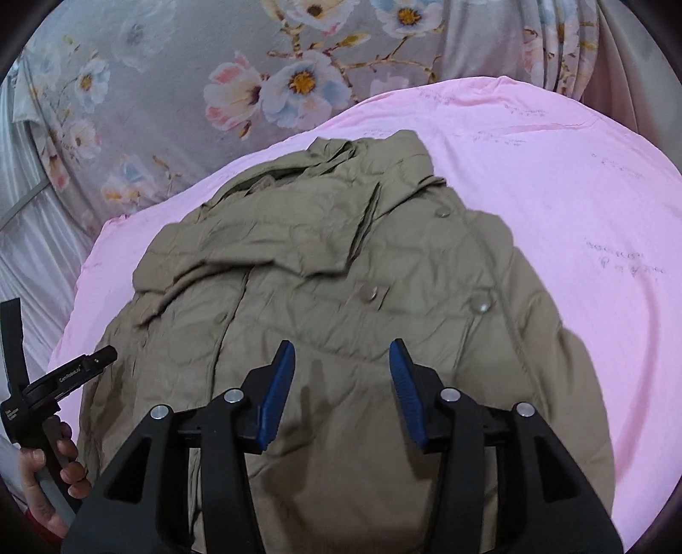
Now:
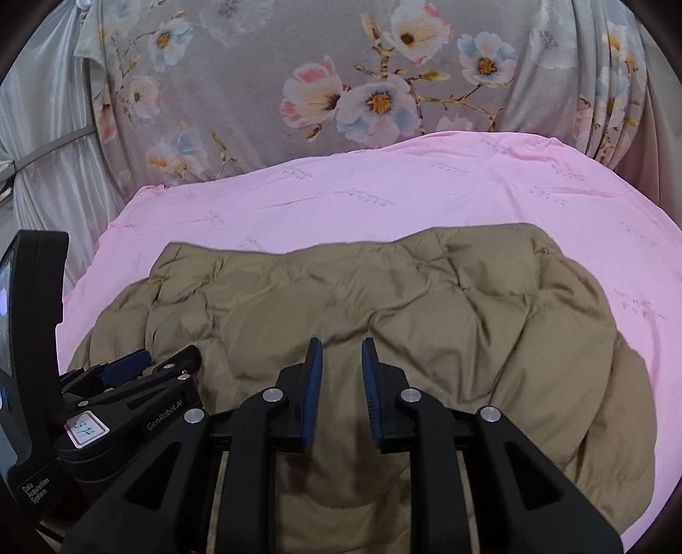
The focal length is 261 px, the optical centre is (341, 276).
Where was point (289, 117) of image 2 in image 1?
[217, 121]
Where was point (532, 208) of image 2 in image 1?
[475, 156]
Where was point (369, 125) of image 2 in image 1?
[298, 108]
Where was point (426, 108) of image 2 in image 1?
[353, 75]
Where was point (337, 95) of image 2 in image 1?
[257, 86]
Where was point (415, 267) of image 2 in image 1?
moved
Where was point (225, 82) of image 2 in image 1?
[150, 106]
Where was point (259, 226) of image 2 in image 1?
hidden
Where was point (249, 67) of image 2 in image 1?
[168, 85]
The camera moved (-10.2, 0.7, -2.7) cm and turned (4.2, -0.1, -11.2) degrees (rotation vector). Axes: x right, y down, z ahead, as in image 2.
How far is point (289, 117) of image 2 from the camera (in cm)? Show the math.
Same point in image 1: (217, 121)
Lens distortion: too large to triangulate
Depth ~ 59.7 cm
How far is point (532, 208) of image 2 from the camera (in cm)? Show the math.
Same point in image 1: (475, 156)
Lens distortion: too large to triangulate
Depth ~ 32.7 cm
